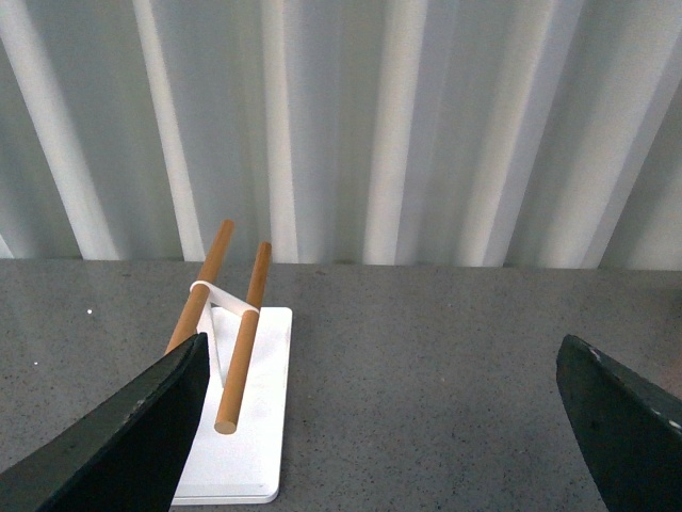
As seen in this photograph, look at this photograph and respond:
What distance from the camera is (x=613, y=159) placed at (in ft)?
1.897

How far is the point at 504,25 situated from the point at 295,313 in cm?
44.4

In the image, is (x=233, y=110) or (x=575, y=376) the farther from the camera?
(x=233, y=110)

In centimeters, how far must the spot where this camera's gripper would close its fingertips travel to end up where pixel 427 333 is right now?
45.1

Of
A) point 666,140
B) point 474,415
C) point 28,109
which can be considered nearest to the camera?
point 474,415

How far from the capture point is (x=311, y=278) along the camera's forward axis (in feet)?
2.071

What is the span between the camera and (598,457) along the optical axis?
3.38 inches

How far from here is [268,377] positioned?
1.504 feet

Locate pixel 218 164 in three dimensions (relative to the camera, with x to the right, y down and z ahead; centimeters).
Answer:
(-17.2, -13.8, 59.9)

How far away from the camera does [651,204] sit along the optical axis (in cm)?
65.8

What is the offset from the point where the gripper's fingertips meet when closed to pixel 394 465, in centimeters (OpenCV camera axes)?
(4.0, 16.1, 28.0)

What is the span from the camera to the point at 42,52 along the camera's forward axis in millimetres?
490

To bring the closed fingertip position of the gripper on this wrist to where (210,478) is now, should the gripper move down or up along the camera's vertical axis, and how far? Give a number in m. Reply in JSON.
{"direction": "down", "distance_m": 0.164}

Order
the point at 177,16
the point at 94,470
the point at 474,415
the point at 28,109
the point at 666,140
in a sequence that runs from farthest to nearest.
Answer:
the point at 666,140, the point at 28,109, the point at 177,16, the point at 474,415, the point at 94,470

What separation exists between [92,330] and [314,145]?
0.366 metres

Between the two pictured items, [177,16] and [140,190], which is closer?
[177,16]

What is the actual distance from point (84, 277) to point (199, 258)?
0.162m

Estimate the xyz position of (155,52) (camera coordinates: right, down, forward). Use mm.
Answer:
(-213, -240, 484)

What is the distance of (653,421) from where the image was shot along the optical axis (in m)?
0.072

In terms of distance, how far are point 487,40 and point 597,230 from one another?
0.332m

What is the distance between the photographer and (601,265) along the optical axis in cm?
70.9

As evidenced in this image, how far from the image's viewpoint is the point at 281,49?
48.9 cm

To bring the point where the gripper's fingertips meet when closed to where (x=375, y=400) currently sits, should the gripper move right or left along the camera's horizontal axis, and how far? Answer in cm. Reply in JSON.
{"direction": "right", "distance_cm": 2.7}

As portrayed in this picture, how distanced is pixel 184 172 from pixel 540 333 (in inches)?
20.26

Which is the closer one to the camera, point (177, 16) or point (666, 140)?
point (177, 16)

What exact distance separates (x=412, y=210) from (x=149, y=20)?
40.6cm

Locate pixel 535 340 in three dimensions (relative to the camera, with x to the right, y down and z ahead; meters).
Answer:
(0.246, 0.099, 0.535)
